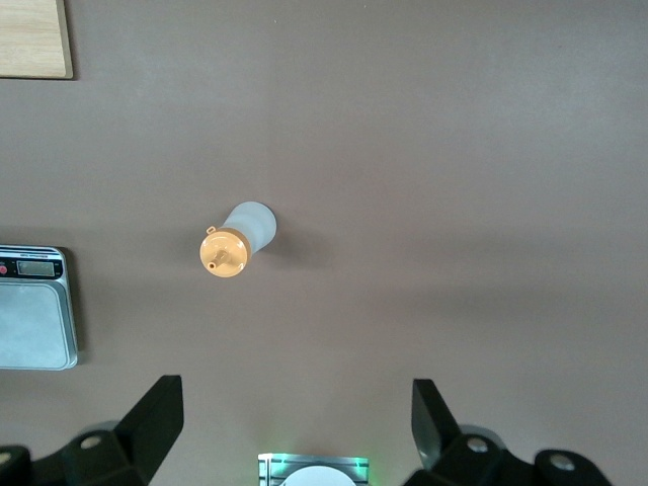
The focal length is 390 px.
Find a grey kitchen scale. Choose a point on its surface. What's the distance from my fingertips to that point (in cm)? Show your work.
Where the fingertips would meet: pixel (300, 387), depth ≈ 16.4 cm
Grey kitchen scale: pixel (36, 323), depth ≈ 59.5 cm
Forward = object depth − fingertip depth = 59.5 − 16.4 = 43.1 cm
Right of the fingertips ≈ -43.4 cm
Down from the fingertips ≈ 6.1 cm
Total distance = √(forward² + right² + down²) = √(43.1² + (-43.4)² + 6.1²) = 61.5 cm
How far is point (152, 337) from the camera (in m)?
0.64
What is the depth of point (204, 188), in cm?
57.1
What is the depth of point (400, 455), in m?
0.69
